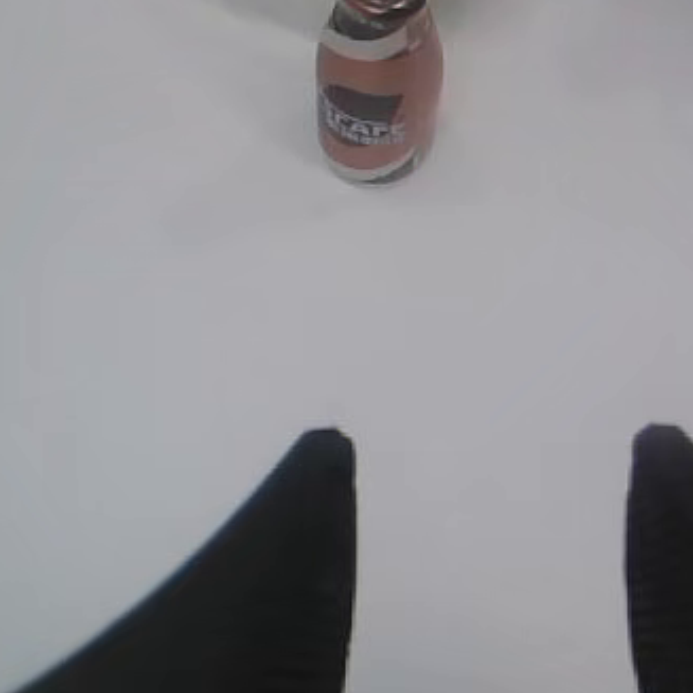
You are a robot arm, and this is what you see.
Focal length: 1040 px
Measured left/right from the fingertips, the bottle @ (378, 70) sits 4.4 centimeters to the left.
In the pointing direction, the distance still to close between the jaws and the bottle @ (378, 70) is 32.7 centimeters.
